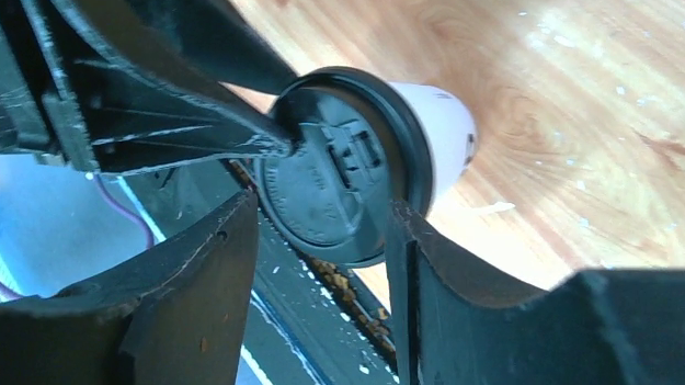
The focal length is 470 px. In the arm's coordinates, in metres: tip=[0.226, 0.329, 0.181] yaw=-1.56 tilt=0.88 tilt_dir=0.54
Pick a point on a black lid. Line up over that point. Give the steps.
Black lid: at (357, 165)
Where the gripper would land: (382, 177)
Error right in the image ≈ -0.012 m
Error up in the image ≈ 0.003 m
Image right, in the arm's axes = (cos(yaw), sin(yaw)) = (cos(-1.56), sin(-1.56)) = (0.011, -1.000)
Image up, in the arm's axes = (-sin(yaw), cos(yaw)) = (1.000, 0.011)
Move = error right · image right + error up · image up = -0.012 · (0.011, -1.000) + 0.003 · (1.000, 0.011) = (0.003, 0.012) m
Target = tip + move = (0.226, 0.329) + (0.003, 0.012) = (0.229, 0.341) m
Length of the move = √(0.003² + 0.012²) = 0.012 m
Lined up before the move (within 0.02 m)? 0.012 < 0.02, so yes
